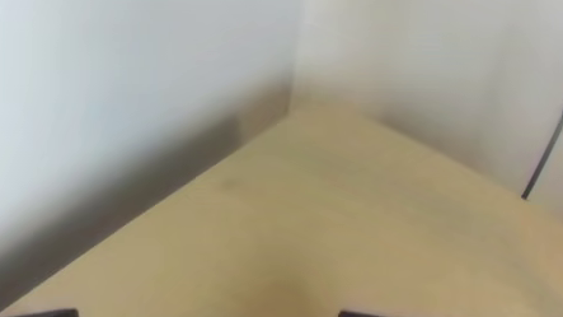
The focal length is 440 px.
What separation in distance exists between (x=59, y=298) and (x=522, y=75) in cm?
122.5

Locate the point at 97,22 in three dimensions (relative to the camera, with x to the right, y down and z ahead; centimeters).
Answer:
(-24.3, -19.3, 54.3)

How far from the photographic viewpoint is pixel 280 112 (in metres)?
1.145

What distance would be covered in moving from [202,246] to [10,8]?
35.9 cm

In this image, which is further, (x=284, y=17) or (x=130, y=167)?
(x=284, y=17)

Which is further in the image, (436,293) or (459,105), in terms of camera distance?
(459,105)

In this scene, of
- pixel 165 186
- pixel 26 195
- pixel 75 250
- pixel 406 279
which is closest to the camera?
pixel 406 279

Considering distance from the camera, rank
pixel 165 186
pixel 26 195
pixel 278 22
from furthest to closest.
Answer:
pixel 278 22
pixel 165 186
pixel 26 195

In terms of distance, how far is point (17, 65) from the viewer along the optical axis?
46.0 cm

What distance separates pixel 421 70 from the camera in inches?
44.81

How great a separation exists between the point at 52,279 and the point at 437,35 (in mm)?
1064

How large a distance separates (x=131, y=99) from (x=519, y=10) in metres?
0.998

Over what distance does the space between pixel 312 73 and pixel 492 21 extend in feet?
1.724

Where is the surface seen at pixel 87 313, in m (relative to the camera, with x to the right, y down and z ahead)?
(-0.182, 0.146, 0.366)

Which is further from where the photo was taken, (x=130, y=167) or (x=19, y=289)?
(x=130, y=167)

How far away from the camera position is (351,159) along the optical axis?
0.653 m

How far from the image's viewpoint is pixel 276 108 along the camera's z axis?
43.76 inches

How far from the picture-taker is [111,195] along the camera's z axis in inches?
27.86

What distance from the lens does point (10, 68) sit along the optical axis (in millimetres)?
454

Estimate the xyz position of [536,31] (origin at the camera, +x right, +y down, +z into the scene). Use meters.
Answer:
(0.712, -0.362, 1.026)

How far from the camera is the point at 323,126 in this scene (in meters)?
0.721

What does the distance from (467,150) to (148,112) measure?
914 mm

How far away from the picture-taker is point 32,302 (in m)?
0.362
